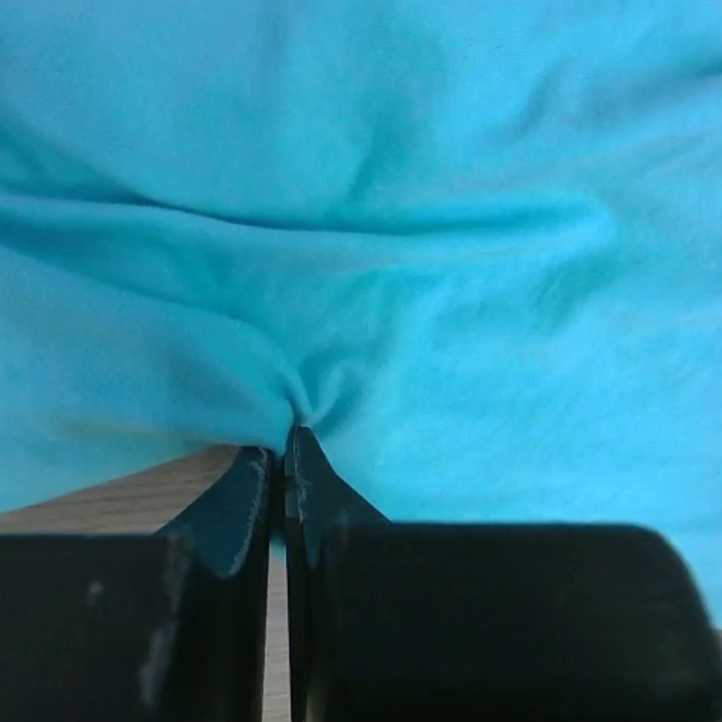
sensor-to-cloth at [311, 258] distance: 0.14 meters
